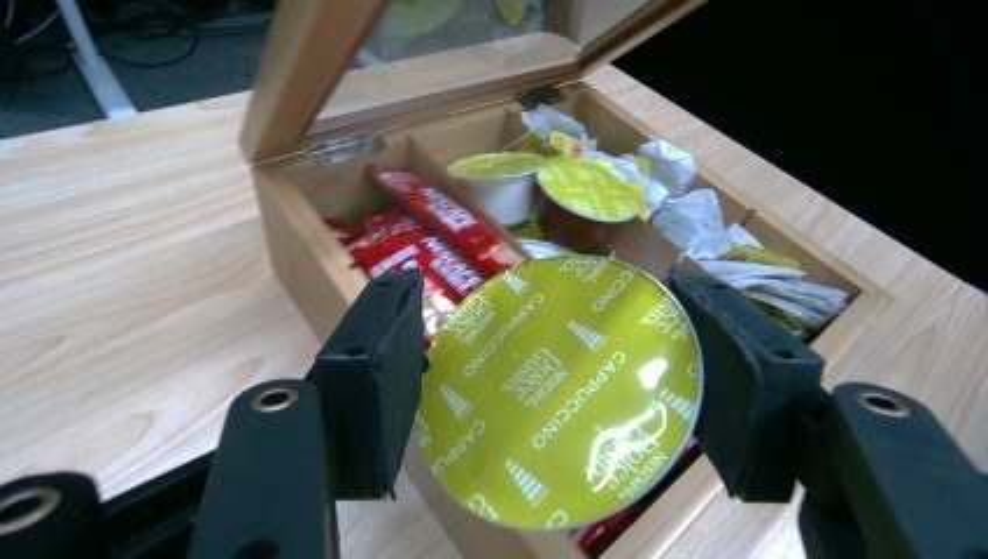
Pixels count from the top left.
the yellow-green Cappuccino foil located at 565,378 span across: 0.046 m
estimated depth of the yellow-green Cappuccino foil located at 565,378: 0.082 m
